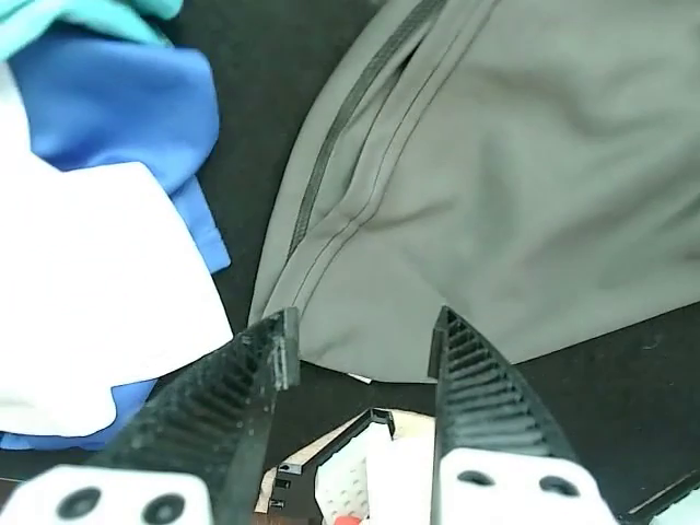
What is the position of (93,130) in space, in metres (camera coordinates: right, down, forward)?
(-0.099, -0.051, 0.203)

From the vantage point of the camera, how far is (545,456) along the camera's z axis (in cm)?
8.3

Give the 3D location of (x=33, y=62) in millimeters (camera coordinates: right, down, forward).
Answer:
(-116, -73, 189)

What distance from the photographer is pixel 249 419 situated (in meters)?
0.096

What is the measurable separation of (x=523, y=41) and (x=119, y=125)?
16.9 cm

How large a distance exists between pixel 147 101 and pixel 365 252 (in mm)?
114

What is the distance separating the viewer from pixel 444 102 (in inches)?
8.41

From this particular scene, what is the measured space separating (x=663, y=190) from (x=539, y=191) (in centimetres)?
5.7

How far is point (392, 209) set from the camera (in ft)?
0.757

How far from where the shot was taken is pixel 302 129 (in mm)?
217

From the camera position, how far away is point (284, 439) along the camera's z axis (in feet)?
0.916

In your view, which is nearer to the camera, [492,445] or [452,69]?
[492,445]

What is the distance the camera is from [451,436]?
8.8 cm

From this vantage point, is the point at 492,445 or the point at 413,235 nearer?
the point at 492,445

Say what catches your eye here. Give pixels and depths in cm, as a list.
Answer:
- blue shirt (132,98): 19.6 cm

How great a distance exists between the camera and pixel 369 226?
234mm

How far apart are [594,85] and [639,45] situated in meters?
0.023

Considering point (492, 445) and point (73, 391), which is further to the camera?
point (73, 391)
